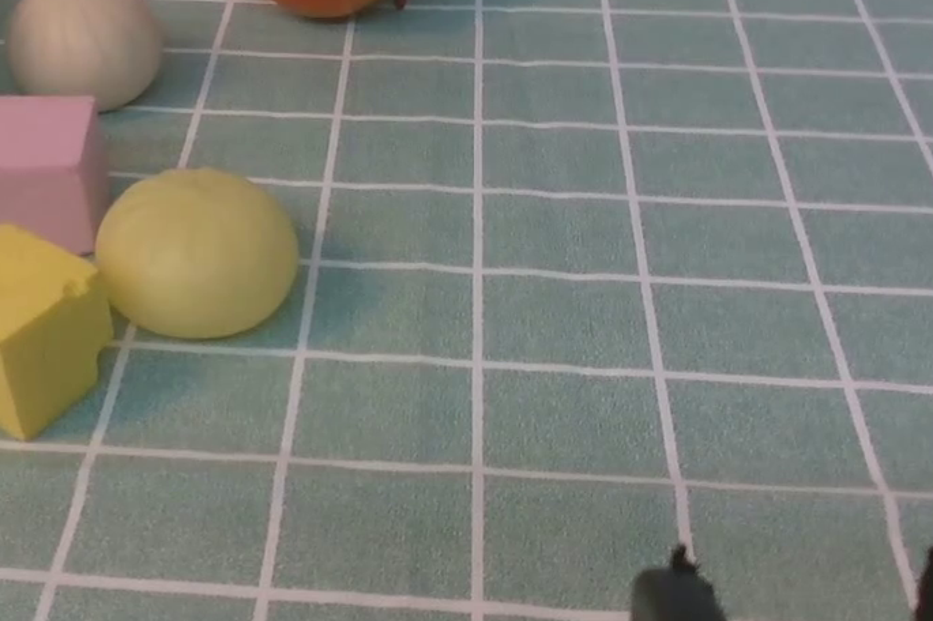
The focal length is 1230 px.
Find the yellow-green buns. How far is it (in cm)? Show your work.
Position in the image: (198, 252)
Endpoints: (94, 253), (300, 253)
Size in pixels = 300 − 94 = 206 px
Actual size ≈ 5.5 cm
Distance from the camera = focal length × actual size ÷ size in pixels = 1230 × 5.5 ÷ 206 = 32.8 cm
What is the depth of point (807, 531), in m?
0.29
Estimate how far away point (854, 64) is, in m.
0.44
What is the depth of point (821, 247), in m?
0.37
